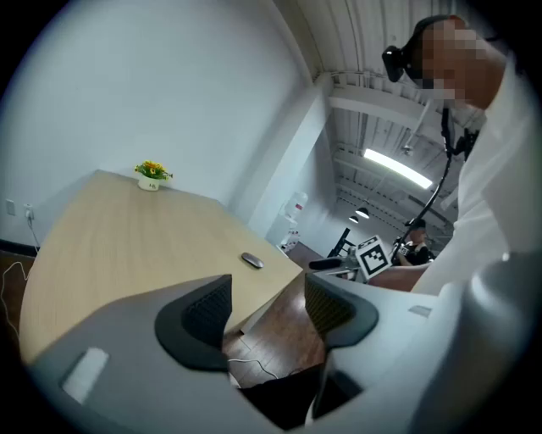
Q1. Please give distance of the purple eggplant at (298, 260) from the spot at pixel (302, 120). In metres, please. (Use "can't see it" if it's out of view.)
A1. can't see it

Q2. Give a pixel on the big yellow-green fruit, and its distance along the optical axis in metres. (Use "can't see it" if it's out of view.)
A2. can't see it

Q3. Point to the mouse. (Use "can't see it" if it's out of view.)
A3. (251, 261)

